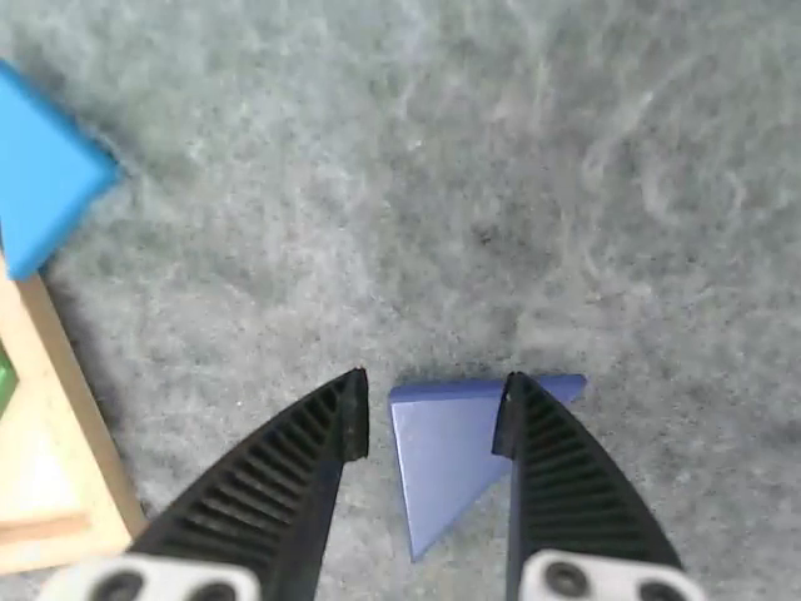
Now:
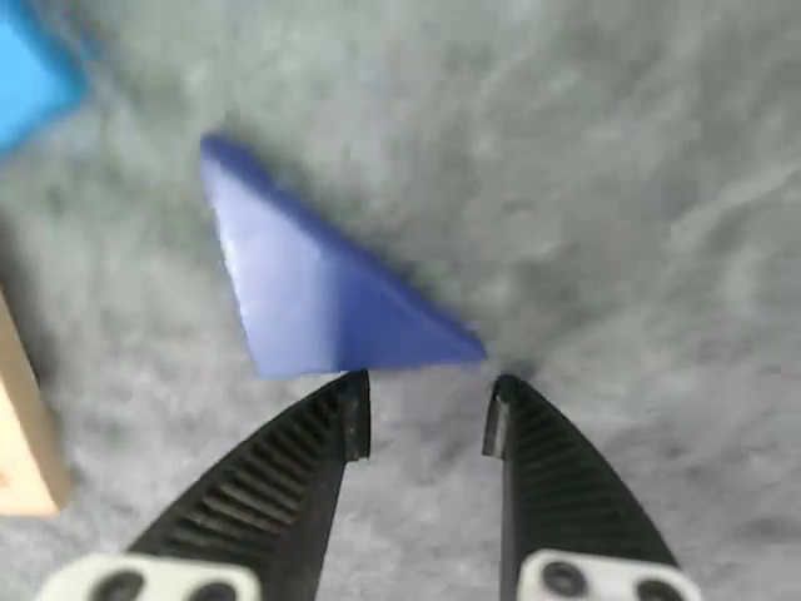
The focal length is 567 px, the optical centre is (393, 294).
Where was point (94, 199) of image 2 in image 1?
[134, 258]
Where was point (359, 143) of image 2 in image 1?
[320, 167]
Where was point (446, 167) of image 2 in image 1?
[389, 170]
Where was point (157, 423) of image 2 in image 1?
[209, 448]
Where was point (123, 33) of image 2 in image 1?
[138, 128]
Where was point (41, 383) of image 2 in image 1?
[111, 429]
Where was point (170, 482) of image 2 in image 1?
hidden
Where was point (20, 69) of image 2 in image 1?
[69, 162]
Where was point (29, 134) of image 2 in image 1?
[80, 209]
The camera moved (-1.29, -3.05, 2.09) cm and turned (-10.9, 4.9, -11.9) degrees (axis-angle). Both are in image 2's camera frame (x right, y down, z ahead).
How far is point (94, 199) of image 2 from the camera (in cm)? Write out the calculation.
In image 1: (134, 258)
Lens distortion: small
Without the rotation = (134, 258) rotated by (10.9, -4.9, 11.9) degrees = (87, 80)
Disparity in y = 80 - 199 = -119 px
Pixels from centre = 80 - 294 = -214 px
Depth = (focal length · move down - pixels from centre · move ahead) / disparity = (567 · (-3.05) - (-214) · 2.09) / (-119) = (-1729.35 - (-447.26)) / (-119) = -1282.09 / (-119) = 10.8 cm
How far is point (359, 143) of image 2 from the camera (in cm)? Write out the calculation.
In image 1: (320, 167)
Lens distortion: small
Without the rotation = (320, 167) rotated by (10.9, -4.9, 11.9) degrees = (306, 26)
Disparity in y = 26 - 143 = -117 px
Pixels from centre = 26 - 294 = -268 px
Depth = (focal length · move down - pixels from centre · move ahead) / disparity = (567 · (-3.05) - (-268) · 2.09) / (-117) = (-1729.35 - (-560.12)) / (-117) = -1169.23 / (-117) = 10.0 cm
